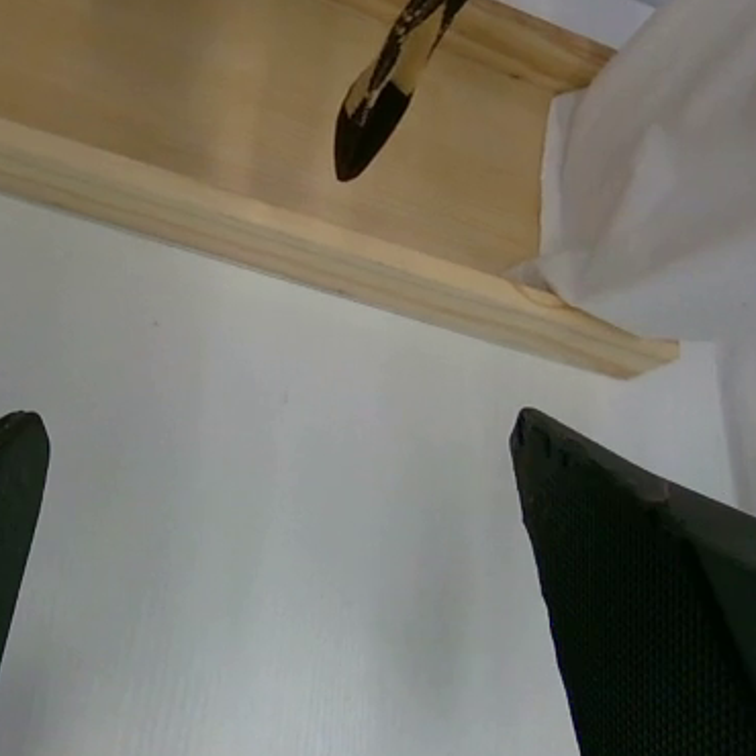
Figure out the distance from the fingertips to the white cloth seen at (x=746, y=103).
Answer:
426 mm
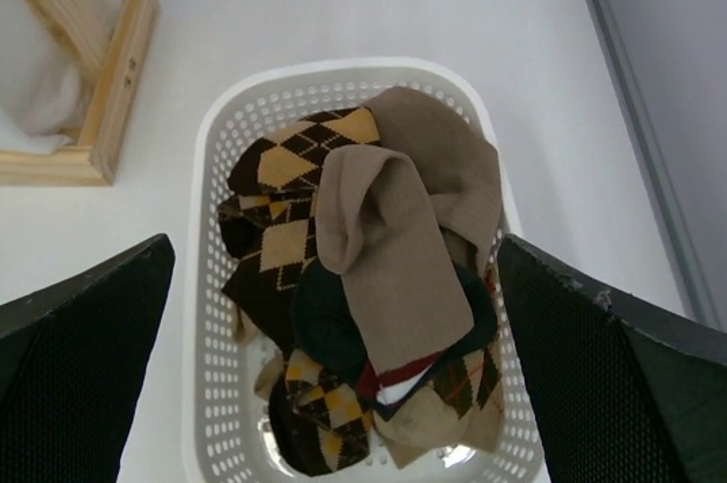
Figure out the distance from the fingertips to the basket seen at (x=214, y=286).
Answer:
278 mm
